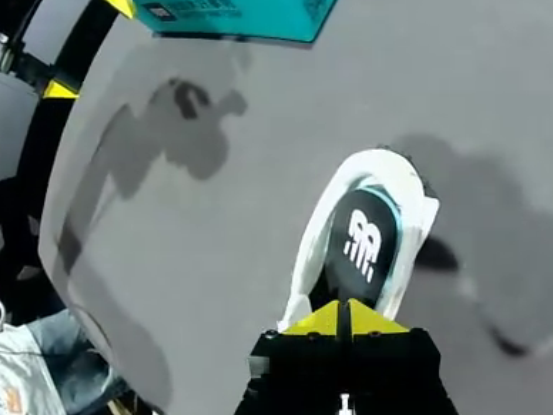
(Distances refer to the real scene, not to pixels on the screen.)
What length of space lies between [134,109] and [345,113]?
383mm

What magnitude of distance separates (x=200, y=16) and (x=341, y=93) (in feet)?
0.79

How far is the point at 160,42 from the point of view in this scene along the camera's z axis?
1.585ft

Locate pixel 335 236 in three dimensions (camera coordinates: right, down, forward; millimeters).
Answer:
(47, 23, 238)

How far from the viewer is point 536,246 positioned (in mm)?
208

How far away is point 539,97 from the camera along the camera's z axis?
211mm

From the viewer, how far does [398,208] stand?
0.19 m

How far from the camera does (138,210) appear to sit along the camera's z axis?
0.44m

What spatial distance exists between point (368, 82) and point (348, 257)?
19.3cm

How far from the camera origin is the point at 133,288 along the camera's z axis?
434 millimetres

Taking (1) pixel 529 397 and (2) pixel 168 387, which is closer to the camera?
(1) pixel 529 397

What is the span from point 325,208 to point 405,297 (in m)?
0.13

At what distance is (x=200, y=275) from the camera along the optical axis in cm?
37.3

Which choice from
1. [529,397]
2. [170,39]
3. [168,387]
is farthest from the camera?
[170,39]

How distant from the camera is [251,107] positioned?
14.30 inches

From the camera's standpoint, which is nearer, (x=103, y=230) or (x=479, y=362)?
(x=479, y=362)

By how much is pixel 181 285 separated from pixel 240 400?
0.17 metres

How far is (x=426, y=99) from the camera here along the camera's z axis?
0.885 feet

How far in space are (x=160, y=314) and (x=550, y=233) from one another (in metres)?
0.49

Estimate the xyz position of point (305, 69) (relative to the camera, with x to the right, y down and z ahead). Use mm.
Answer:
(30, -165, 336)

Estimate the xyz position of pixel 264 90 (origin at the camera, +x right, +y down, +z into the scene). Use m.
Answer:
(-0.019, -0.144, 0.358)

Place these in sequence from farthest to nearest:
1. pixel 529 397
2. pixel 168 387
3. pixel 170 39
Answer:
pixel 170 39 → pixel 168 387 → pixel 529 397

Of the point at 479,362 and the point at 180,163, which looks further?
the point at 180,163
